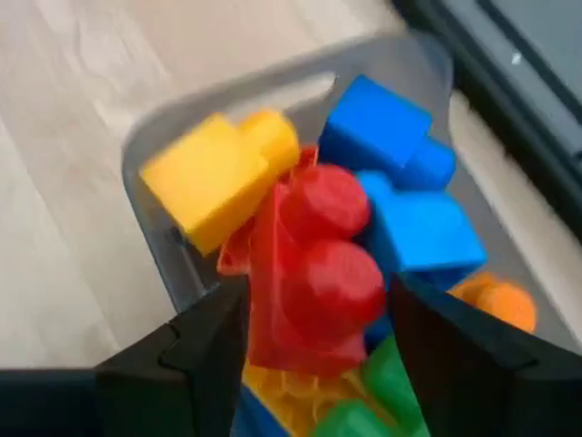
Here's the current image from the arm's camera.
Operator: How far off is the red block near (314, 273) from whoever took this picture? Round it.
Robot: 11 centimeters
Operator: How far into the scene is pixel (417, 325), counting from the camera? Round it.
Robot: 9 centimeters
Operator: pixel (491, 285) or pixel (161, 52) nearer to camera
Robot: pixel (491, 285)
Operator: If you stretched a string from the red block near (314, 273) straight to pixel (112, 257), how long would it be? Round it.
Robot: 13 centimeters
Operator: I need to know if pixel (36, 406) is closer than 1 centimeter to the camera. (yes/no)
Robot: no
Operator: Does pixel (112, 257) lie beyond 8.4 centimeters of the camera? (yes/no)
Robot: yes
Operator: From where this photo was taken, how far away is pixel (61, 256)? Round it.
Robot: 20 centimeters
